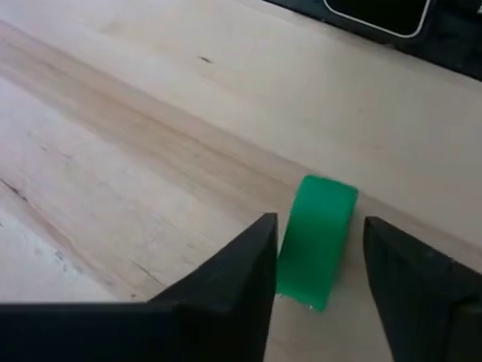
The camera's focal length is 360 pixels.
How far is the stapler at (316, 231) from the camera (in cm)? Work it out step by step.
Physical size ≈ 4.0 cm
Opposite edges: (298, 302), (330, 179)
Size in the image = √((330 − 298)² + (302 − 179)²) = 127 px
Depth = focal length × physical size / size in the image = 360 × 4.0 / 127 = 11.3 cm
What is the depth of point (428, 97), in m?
0.143
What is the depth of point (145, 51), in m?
0.171
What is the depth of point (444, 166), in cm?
13.1
